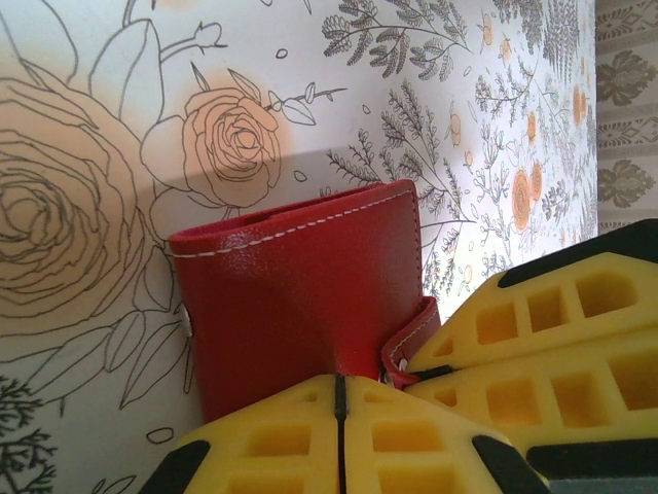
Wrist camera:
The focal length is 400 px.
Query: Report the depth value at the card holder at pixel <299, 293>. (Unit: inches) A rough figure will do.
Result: 3 inches.
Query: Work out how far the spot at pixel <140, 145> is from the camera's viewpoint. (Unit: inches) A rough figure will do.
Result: 3 inches.
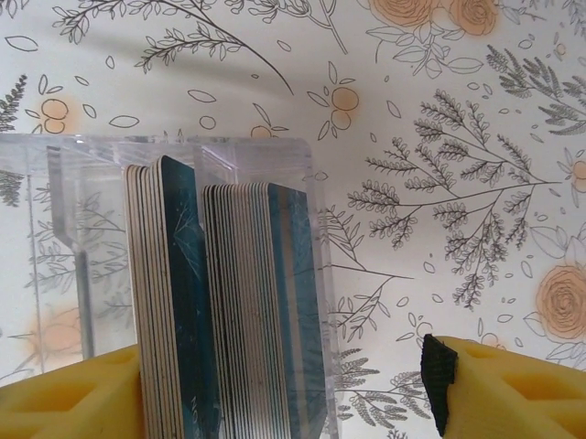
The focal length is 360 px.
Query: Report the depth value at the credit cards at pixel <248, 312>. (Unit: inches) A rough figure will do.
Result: 3 inches.
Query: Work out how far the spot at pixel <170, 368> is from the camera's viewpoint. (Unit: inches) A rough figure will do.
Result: 3 inches.
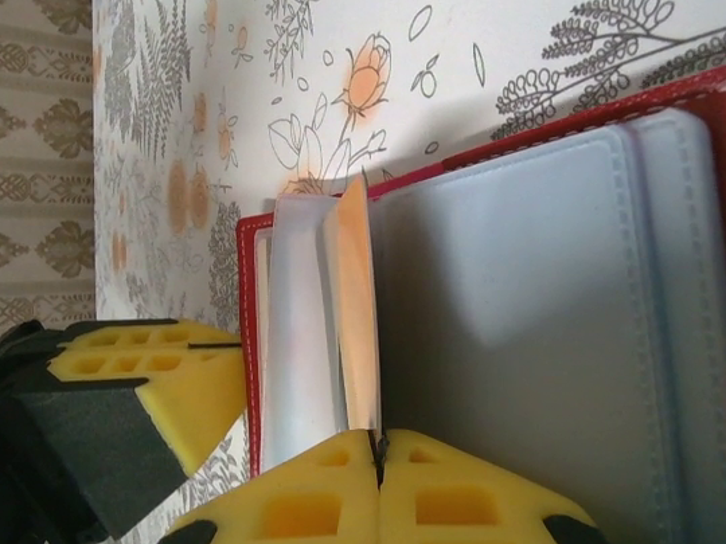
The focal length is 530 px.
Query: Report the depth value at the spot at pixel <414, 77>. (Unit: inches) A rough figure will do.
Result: 4 inches.
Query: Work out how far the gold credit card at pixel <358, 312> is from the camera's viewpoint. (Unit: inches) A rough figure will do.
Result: 4 inches.
